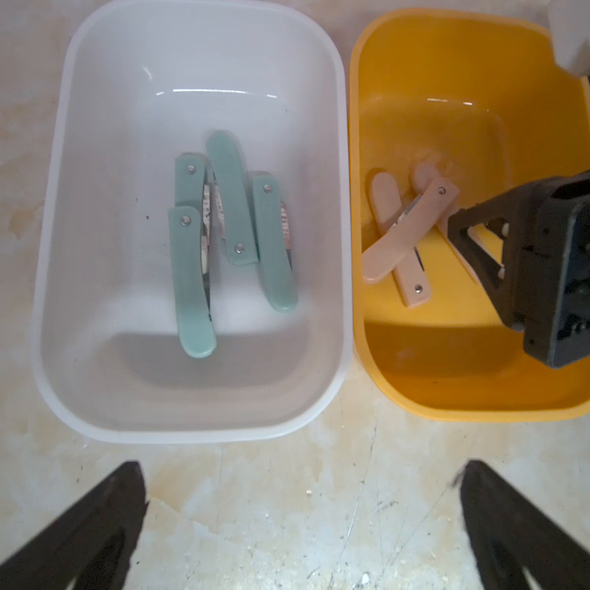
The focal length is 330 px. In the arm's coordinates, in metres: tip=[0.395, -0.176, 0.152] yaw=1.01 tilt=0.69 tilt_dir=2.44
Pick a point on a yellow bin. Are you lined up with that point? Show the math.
Yellow bin: at (464, 97)
Going straight down, the gripper lands at: (281, 430)
Gap right in the picture ≈ 0.154 m
Gap up in the picture ≈ 0.235 m
Picture right, in the arm's axes = (cos(yaw), sin(yaw)) = (cos(1.01), sin(1.01)) = (0.532, 0.847)
Picture up, in the arm's axes = (-sin(yaw), cos(yaw)) = (-0.847, 0.532)
Move = gap right × picture right + gap up × picture up = 0.154 × (0.532, 0.847) + 0.235 × (-0.847, 0.532) = (-0.117, 0.255) m
Target = tip + move = (0.395, -0.176) + (-0.117, 0.255) = (0.278, 0.079) m
Length of the move = √((-0.117)² + 0.255²) = 0.281 m
Lined up (within 0.02 m)? 0.281 ≥ 0.02, so no
